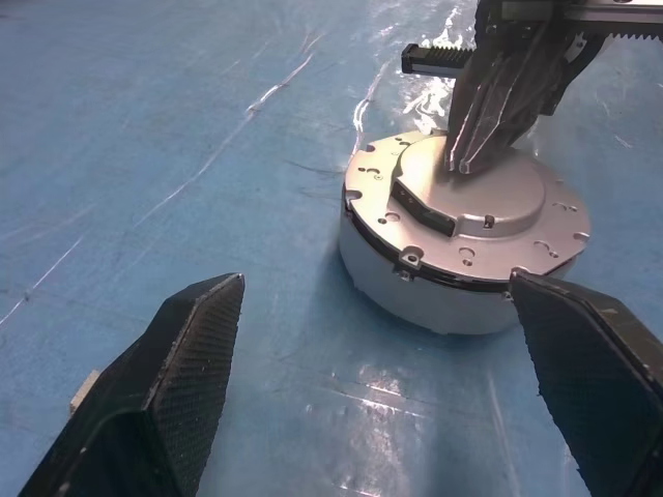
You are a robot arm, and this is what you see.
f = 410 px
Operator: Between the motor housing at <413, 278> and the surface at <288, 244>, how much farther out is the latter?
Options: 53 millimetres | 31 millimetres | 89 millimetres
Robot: 53 millimetres
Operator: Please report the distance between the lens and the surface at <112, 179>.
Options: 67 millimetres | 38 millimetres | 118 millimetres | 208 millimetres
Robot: 208 millimetres
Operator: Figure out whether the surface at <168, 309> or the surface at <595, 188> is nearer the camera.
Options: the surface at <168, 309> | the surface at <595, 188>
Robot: the surface at <168, 309>
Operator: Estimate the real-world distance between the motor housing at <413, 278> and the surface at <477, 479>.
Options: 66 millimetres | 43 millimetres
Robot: 66 millimetres
